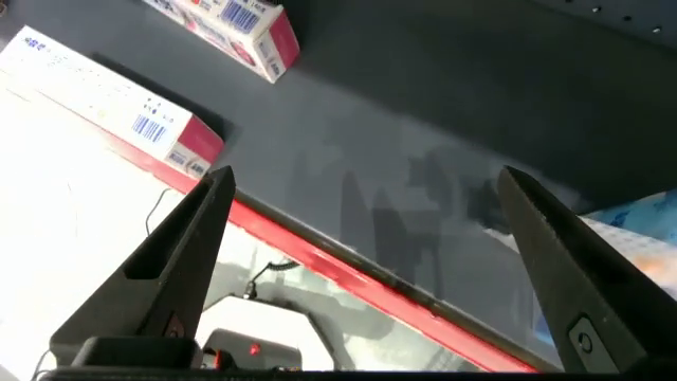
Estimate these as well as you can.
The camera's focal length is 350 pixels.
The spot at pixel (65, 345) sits 6 centimetres from the camera.
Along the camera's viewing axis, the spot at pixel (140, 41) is 35 centimetres out.
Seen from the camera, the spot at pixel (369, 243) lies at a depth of 29 centimetres.
